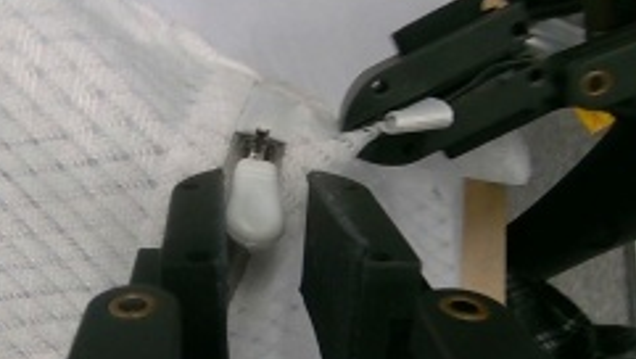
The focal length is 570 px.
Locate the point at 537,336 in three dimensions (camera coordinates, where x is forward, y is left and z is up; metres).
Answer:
(0.320, -0.115, -0.085)

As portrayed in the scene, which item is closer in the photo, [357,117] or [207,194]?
[207,194]

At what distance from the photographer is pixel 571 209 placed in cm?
37.4

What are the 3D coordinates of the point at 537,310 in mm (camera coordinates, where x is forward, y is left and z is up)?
(333, -119, -73)

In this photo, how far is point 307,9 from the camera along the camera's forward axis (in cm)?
21.3

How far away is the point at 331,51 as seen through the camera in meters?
0.21

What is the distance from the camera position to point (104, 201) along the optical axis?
0.444 feet

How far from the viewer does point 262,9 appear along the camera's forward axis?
20.5 centimetres

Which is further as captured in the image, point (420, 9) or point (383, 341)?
point (420, 9)

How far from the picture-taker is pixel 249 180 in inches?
4.88

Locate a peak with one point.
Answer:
(104, 88)

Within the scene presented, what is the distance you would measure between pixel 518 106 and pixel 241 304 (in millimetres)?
82

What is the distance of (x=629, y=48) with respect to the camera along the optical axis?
4.64 inches

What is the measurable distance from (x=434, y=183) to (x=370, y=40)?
0.06 metres

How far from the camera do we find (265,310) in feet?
0.51

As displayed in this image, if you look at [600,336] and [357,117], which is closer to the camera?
[357,117]

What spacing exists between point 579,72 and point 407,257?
62 millimetres

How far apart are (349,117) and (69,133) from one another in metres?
0.07
